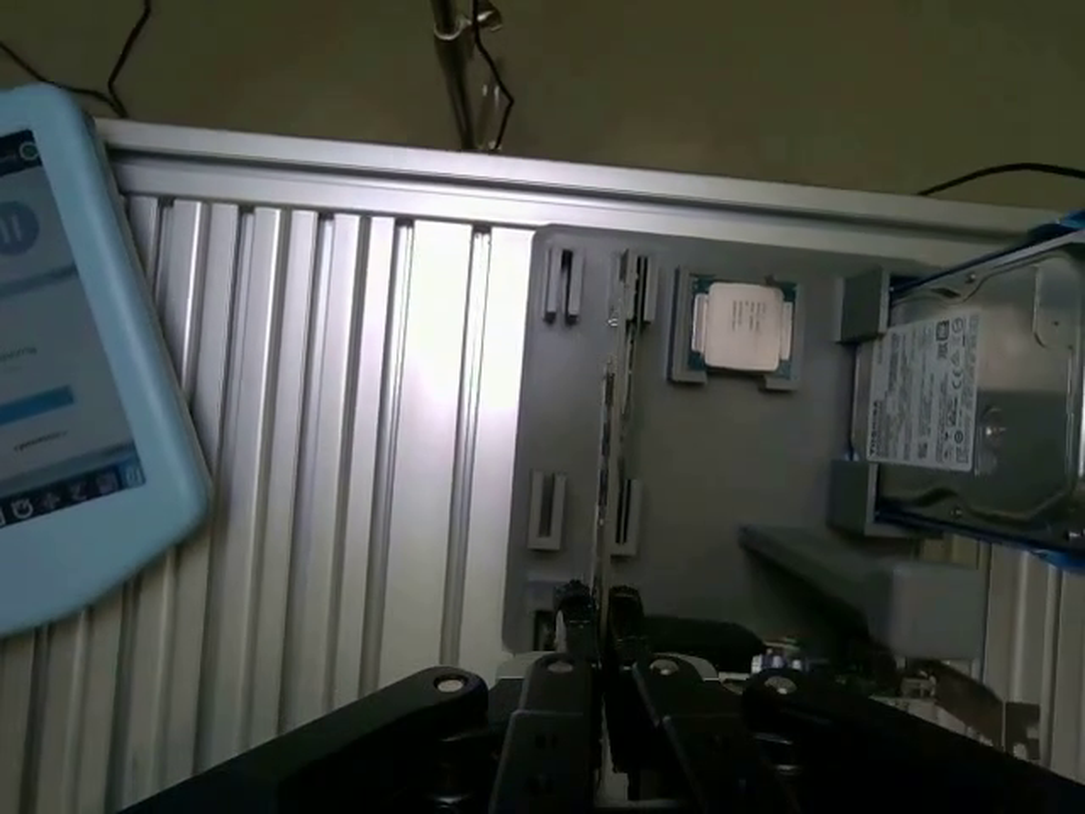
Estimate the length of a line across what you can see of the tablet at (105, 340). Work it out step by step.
Real span ≈ 20.1 cm
Edges: (105, 146), (105, 592)
Span in the image = 592 − 146 = 446 px
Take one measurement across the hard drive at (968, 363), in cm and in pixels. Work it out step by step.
Real span ≈ 10.3 cm
Edges: (968, 265), (968, 531)
Span in the image = 531 − 265 = 266 px
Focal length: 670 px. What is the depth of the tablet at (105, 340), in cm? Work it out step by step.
Depth = focal length × real span / span in the image = 670 × 20.1 / 446 = 30.2 cm
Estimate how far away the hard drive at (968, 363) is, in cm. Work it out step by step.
Depth = focal length × real span / span in the image = 670 × 10.3 / 266 = 25.9 cm
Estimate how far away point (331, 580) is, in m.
0.33
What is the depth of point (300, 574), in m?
0.33
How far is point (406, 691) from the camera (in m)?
0.10
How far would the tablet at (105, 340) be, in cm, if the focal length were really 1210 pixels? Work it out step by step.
Depth = focal length × real span / span in the image = 1210 × 20.1 / 446 = 54.5 cm
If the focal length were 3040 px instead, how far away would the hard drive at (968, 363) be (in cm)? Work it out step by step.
Depth = focal length × real span / span in the image = 3040 × 10.3 / 266 = 117.7 cm
